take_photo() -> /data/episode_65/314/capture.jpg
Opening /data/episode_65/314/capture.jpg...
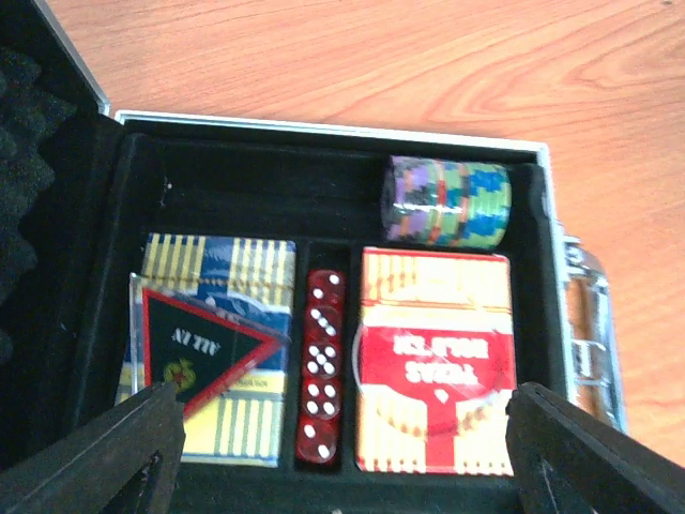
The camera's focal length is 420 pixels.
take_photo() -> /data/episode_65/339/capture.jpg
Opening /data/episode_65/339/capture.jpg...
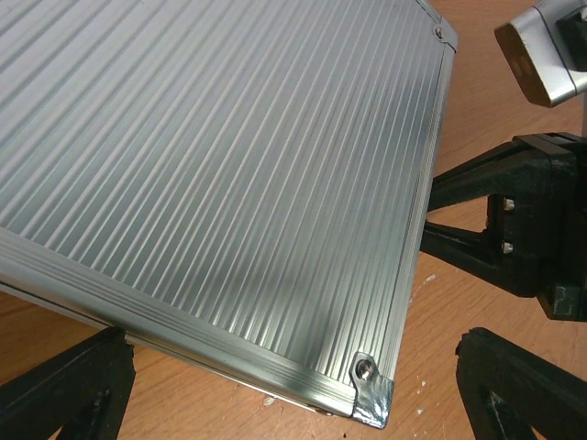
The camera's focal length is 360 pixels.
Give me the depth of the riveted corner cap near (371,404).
10.8 cm.

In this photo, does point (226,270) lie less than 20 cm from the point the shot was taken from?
Yes.

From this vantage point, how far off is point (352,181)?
12.8 cm.

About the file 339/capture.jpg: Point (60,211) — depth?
7.8 cm.

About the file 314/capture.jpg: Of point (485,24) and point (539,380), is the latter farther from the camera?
No.

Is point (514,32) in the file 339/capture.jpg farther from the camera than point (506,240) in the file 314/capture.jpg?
No.

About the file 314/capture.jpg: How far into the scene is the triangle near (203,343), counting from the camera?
16.7 cm.

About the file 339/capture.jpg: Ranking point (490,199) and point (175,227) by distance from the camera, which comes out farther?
Point (490,199).

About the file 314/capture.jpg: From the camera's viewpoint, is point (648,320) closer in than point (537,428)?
No.

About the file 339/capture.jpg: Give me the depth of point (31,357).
11.8 cm.

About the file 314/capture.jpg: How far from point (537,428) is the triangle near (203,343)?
12.7 cm.

